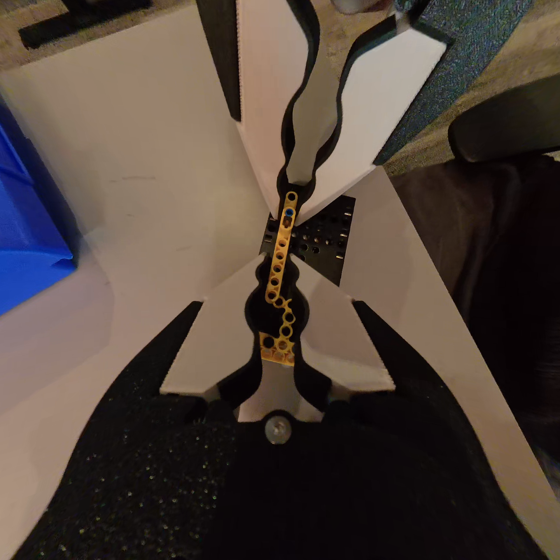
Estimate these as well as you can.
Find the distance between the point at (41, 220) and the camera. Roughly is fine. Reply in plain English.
Its depth is about 15 cm.
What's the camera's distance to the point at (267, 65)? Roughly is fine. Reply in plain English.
8 cm.
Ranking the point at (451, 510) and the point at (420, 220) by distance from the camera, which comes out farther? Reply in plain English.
Looks like the point at (420, 220).
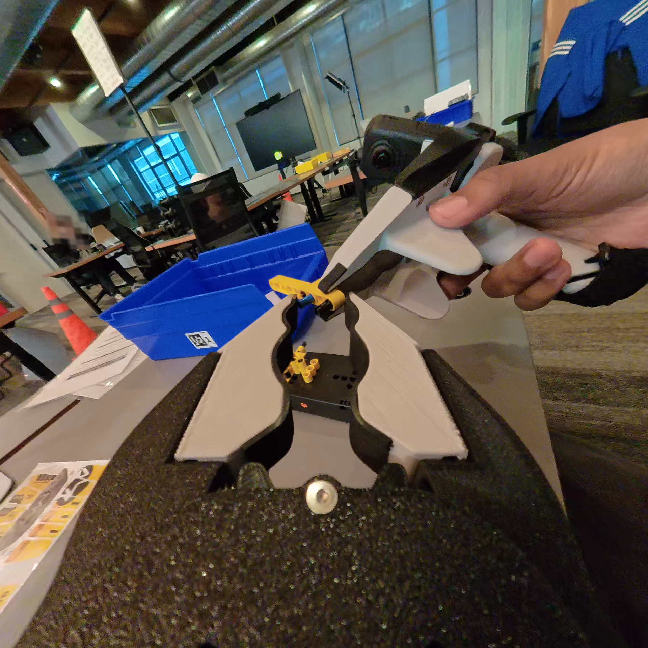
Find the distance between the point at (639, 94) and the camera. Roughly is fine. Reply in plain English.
Its depth is about 118 cm.
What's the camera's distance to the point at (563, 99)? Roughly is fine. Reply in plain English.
152 cm.
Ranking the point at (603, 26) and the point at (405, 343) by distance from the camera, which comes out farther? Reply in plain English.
Looks like the point at (603, 26).
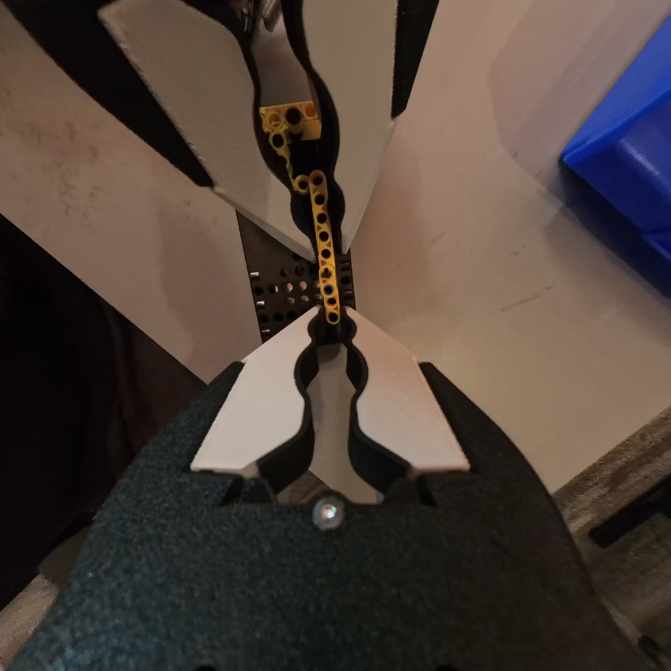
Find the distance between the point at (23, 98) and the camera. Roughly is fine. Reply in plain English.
Its depth is about 16 cm.
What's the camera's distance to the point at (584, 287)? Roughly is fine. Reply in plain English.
18 cm.
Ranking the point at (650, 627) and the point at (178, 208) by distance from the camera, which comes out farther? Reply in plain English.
Looks like the point at (650, 627).
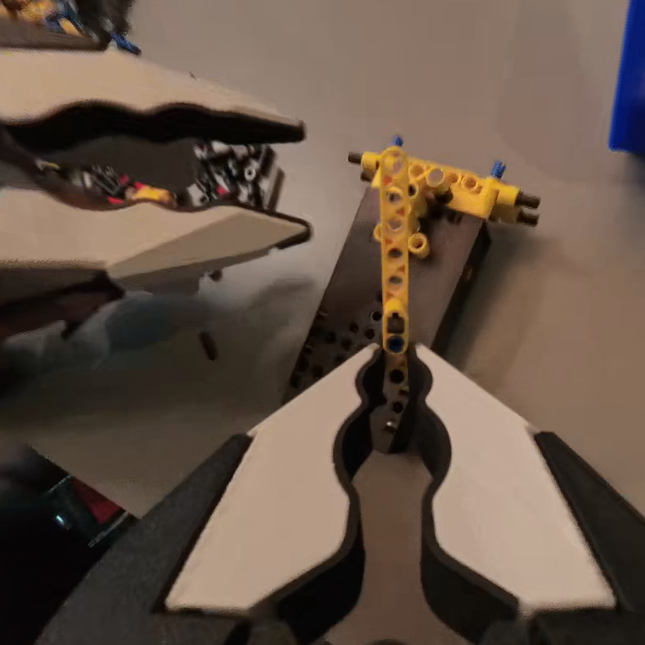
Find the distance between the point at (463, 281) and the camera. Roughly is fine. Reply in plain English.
Its depth is about 19 cm.
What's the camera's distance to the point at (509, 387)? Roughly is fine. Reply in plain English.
19 cm.
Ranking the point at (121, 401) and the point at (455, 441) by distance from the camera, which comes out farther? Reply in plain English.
Looks like the point at (121, 401).
